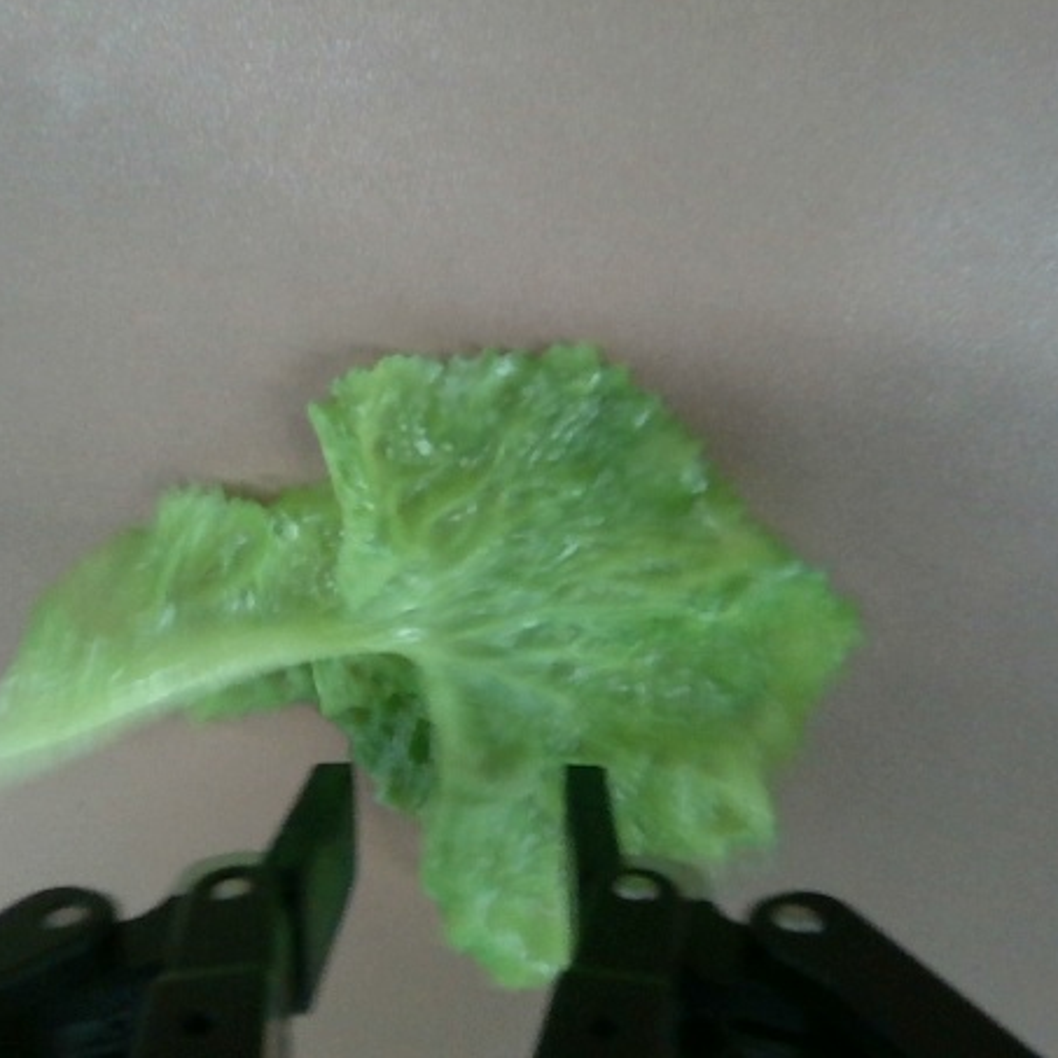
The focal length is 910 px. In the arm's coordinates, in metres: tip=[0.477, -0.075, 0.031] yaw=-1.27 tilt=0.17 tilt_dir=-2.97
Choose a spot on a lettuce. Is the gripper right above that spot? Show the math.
Lettuce: at (529, 613)
Where the gripper would land: (457, 830)
Error right in the image ≈ 0.014 m
Error up in the image ≈ 0.043 m
Image right, in the arm's axes = (cos(yaw), sin(yaw)) = (cos(-1.27), sin(-1.27)) = (0.296, -0.955)
Image up, in the arm's axes = (-sin(yaw), cos(yaw)) = (0.955, 0.296)
Move = error right · image right + error up · image up = 0.014 · (0.296, -0.955) + 0.043 · (0.955, 0.296) = (0.045, -0.001) m
Target = tip + move = (0.477, -0.075) + (0.045, -0.001) = (0.522, -0.076) m
Length of the move = √(0.045² + (-0.001)²) = 0.045 m
Lined up (within 0.02 m)? 0.045 ≥ 0.02, so no
